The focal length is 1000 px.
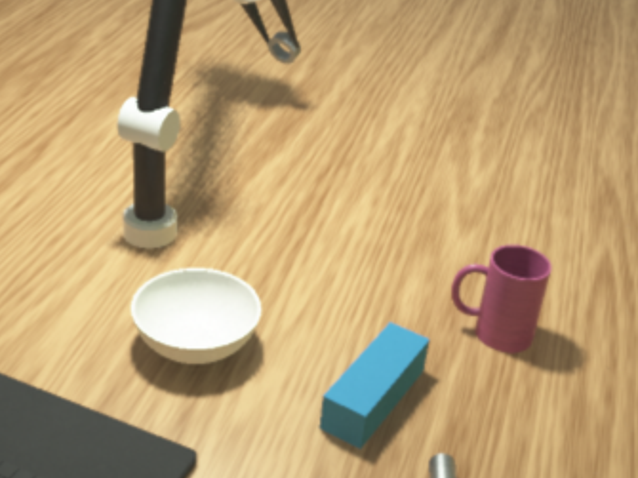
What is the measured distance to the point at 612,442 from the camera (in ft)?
3.486

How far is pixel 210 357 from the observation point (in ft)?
3.500

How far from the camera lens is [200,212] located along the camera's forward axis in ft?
4.460

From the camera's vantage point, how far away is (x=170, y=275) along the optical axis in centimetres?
115.5

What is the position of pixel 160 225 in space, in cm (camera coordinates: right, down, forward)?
(-20.0, -1.7, 126.4)

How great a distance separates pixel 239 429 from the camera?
40.58 inches

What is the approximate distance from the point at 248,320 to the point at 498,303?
283 mm

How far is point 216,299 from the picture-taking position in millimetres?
1170

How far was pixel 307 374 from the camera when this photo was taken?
1109mm

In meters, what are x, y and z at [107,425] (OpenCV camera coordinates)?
(-0.212, 0.187, 1.002)

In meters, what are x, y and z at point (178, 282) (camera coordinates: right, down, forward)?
(-0.164, 0.051, 1.164)

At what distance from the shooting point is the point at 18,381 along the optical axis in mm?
1042

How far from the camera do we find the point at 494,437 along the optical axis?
1054mm
